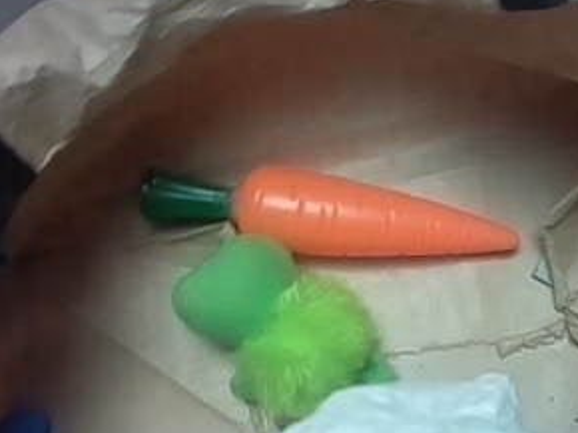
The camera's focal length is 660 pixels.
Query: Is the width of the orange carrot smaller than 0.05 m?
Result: Yes
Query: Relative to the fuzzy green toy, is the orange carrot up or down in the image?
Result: Up
